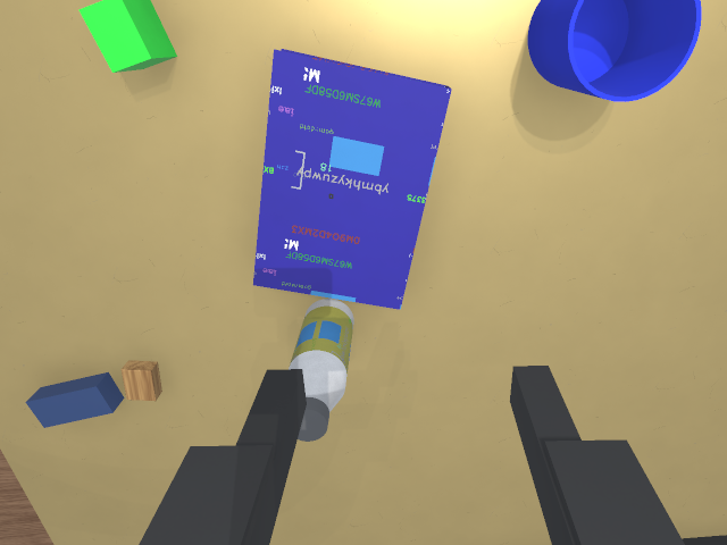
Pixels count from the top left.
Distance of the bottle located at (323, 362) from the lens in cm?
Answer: 39.0
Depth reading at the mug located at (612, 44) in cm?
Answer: 37.0
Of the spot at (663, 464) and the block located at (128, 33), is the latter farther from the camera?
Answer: no
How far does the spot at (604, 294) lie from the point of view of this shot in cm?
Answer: 46.6
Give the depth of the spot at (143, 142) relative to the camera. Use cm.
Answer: 42.9
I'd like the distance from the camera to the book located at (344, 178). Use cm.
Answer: 40.3
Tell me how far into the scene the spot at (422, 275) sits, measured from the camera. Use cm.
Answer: 46.7
